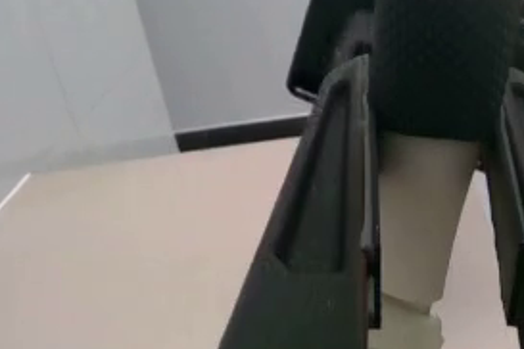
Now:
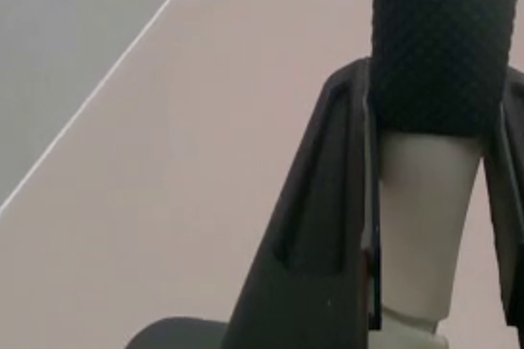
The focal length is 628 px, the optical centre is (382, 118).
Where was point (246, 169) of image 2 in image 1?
out of view
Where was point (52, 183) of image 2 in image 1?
out of view
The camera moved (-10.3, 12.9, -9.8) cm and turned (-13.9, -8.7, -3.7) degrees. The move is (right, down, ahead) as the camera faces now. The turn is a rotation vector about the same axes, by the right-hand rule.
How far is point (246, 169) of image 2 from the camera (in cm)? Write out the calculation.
Match in image 1: out of view, so can't triangulate
Depth by eye ≈ 56.6 cm
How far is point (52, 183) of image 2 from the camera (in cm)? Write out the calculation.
Match in image 1: out of view, so can't triangulate
Depth by eye ≈ 58.2 cm
